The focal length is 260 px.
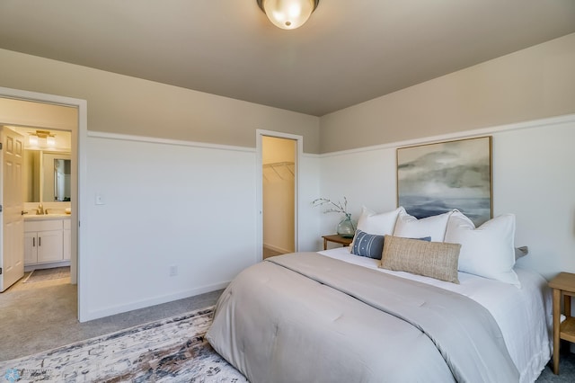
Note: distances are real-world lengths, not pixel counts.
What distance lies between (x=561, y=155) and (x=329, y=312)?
2221 mm

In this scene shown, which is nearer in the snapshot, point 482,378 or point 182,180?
point 482,378

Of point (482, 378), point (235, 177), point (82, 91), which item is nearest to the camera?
point (482, 378)

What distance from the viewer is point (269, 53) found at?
227 centimetres

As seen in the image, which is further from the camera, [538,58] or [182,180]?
[182,180]

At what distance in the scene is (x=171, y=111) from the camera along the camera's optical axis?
3020 mm

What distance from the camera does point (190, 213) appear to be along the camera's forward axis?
10.3 feet

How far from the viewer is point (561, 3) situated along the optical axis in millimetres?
1663

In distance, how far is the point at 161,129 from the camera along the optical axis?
295cm

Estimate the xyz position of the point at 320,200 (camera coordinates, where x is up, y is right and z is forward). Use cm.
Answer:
(-14, 53, 423)

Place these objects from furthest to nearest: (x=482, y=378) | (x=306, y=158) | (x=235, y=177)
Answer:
(x=306, y=158), (x=235, y=177), (x=482, y=378)

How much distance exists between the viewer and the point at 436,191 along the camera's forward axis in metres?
2.75

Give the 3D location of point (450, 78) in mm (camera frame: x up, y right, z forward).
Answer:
(1142, 1651, 2660)

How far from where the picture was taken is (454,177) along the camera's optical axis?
2607 millimetres

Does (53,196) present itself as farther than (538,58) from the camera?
Yes

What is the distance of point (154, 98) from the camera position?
9.58 ft

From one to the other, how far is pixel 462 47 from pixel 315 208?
272 centimetres

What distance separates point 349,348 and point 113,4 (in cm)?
239

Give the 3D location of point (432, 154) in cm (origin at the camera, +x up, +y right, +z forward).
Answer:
(40, 154, 279)

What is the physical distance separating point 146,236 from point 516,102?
149 inches

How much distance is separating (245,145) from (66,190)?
3.61 metres

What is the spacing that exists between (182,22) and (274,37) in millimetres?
662

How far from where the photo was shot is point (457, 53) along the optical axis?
7.42 ft
